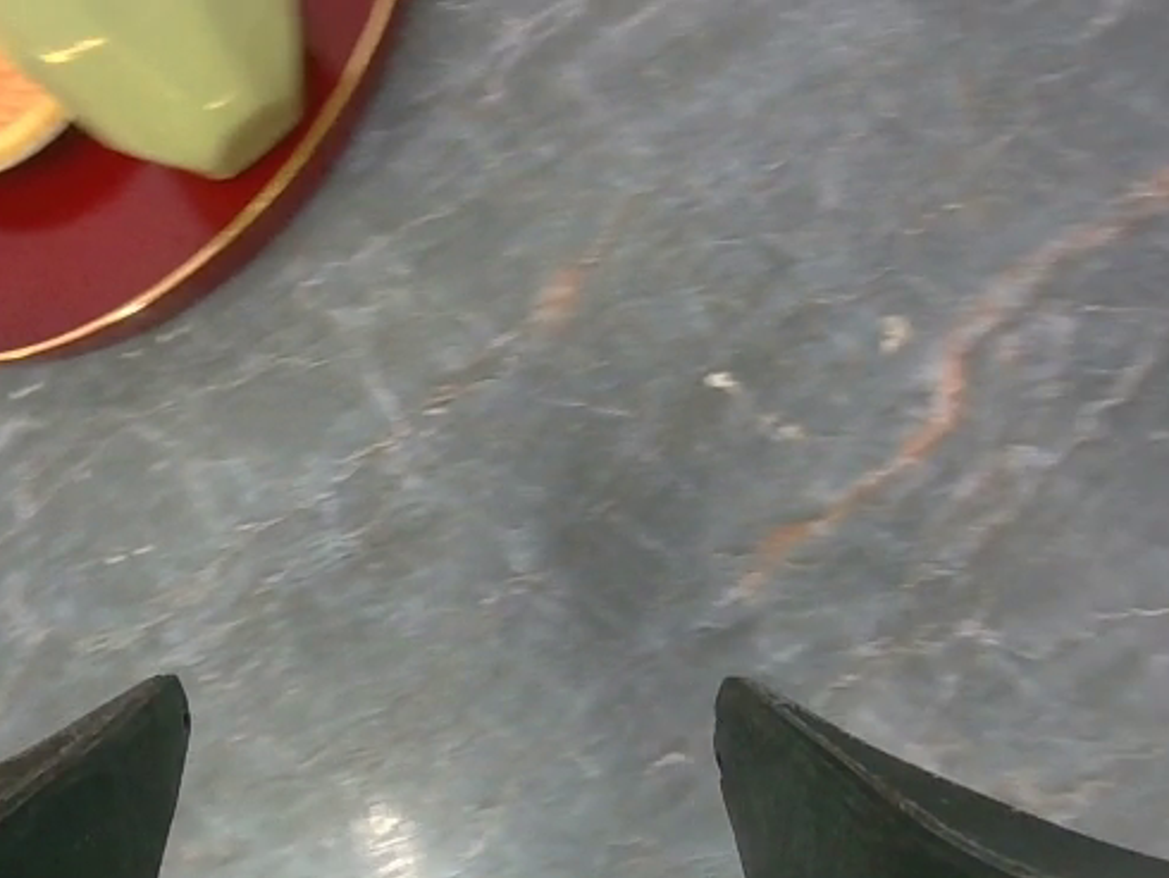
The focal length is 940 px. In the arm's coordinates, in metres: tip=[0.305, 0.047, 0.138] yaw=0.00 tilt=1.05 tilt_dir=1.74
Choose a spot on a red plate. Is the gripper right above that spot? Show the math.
Red plate: at (60, 254)
Where the gripper would land: (575, 709)
Error right in the image ~ -0.177 m
Error up in the image ~ 0.160 m
Image right, in the arm's axes = (cos(yaw), sin(yaw)) = (cos(0.00), sin(0.00)) = (1.000, 0.000)
Image up, in the arm's axes = (-sin(yaw), cos(yaw)) = (0.000, 1.000)
Move = error right * image right + error up * image up = -0.177 * (1.000, 0.000) + 0.160 * (0.000, 1.000) = (-0.177, 0.160) m
New position = tip + move = (0.305, 0.047) + (-0.177, 0.160) = (0.128, 0.207) m
Distance to move = sqrt((-0.177)**2 + 0.160**2) = 0.239 m
Lined up (within 0.02 m)? 0.239 >= 0.02, so no
